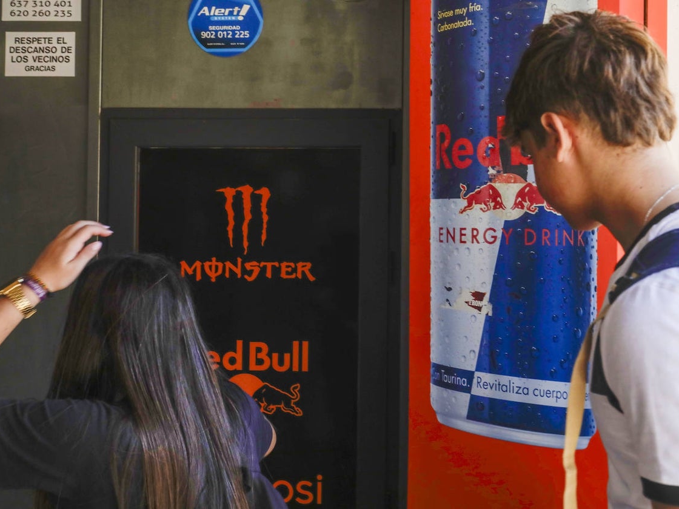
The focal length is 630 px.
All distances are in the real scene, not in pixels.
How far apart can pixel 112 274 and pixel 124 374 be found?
180 millimetres

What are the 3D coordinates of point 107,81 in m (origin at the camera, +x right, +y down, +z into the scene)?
(-0.91, -0.67, 2.47)

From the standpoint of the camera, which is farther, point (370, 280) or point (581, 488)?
point (370, 280)

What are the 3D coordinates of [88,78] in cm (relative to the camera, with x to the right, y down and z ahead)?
(-98, -68, 246)

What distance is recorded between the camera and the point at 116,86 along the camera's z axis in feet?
8.07

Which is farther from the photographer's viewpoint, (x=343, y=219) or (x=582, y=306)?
(x=343, y=219)

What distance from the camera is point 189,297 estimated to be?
1.15 metres

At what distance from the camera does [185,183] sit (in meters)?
2.47

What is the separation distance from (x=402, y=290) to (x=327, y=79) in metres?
0.85

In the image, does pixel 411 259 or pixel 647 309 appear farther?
pixel 411 259

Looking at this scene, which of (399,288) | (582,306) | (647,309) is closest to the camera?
(647,309)

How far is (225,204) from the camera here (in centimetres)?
246

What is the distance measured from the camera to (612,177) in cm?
90

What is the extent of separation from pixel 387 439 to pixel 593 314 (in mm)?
980

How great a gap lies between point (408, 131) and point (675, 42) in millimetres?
903

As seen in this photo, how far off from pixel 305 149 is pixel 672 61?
4.20 feet

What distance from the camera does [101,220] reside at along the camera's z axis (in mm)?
2466

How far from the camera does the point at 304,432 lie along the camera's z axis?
95.4 inches

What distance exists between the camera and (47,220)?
246cm

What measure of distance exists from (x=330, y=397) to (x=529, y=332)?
919 millimetres

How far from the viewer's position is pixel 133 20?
2439 millimetres

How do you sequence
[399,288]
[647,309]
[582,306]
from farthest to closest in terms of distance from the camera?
[399,288], [582,306], [647,309]

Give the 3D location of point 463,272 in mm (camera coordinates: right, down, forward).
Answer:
(367, 55, 1862)
